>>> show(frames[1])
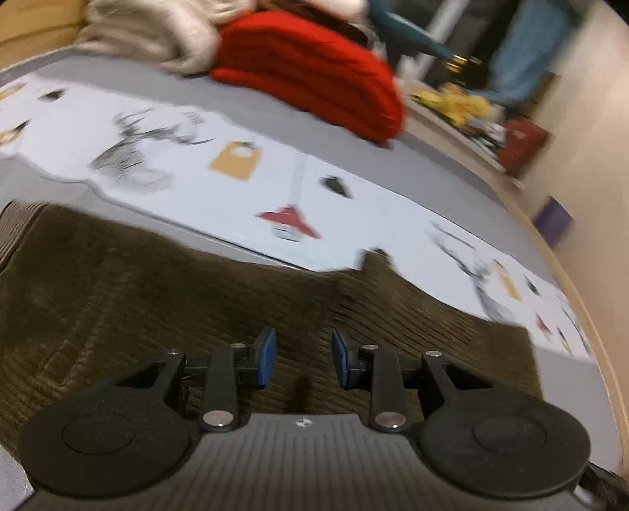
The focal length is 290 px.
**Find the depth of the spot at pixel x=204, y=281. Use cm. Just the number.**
20.9

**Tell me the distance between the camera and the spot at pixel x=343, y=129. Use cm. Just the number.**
75.3

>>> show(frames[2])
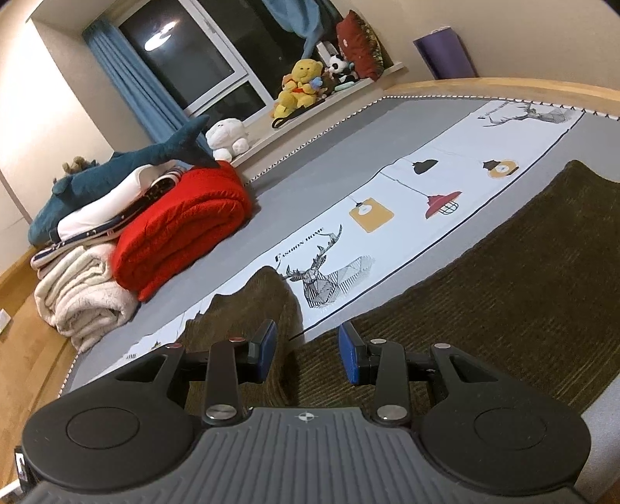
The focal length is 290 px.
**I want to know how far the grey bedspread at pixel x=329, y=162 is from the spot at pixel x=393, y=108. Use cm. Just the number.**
42.8

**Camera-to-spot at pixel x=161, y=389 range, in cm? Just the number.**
6.1

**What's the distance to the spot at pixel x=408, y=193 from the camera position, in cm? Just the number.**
51.7

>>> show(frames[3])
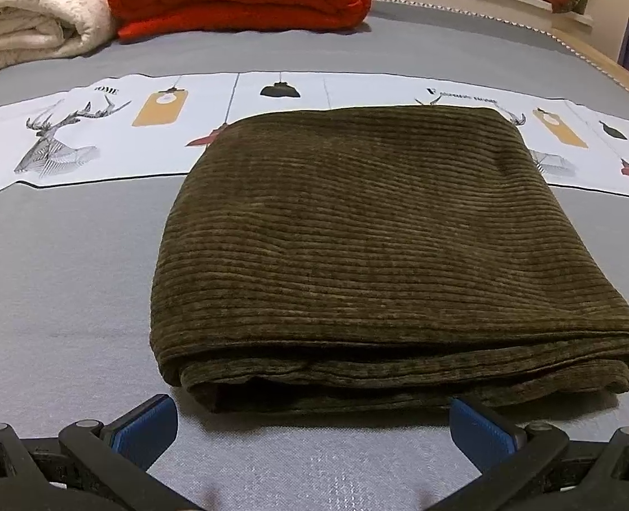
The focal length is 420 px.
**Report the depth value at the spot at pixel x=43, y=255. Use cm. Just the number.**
31.8

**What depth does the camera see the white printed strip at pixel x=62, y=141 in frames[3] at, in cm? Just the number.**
46.4

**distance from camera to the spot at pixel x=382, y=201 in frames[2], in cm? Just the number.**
55.1

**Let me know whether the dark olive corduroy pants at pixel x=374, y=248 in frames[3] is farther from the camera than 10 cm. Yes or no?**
Yes

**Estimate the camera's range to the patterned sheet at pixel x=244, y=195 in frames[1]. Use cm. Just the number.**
35.3

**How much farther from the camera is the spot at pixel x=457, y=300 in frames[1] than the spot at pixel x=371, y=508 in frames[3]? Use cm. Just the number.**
21.1

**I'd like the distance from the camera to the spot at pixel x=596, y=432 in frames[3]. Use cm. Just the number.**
21.8

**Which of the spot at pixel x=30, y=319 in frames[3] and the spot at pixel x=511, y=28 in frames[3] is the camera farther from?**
spot at pixel x=511, y=28 in frames[3]

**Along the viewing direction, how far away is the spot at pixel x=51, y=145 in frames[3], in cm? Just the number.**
45.7

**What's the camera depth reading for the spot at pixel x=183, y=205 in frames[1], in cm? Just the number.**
29.7

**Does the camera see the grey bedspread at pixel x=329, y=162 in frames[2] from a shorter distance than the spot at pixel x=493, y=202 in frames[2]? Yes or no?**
No

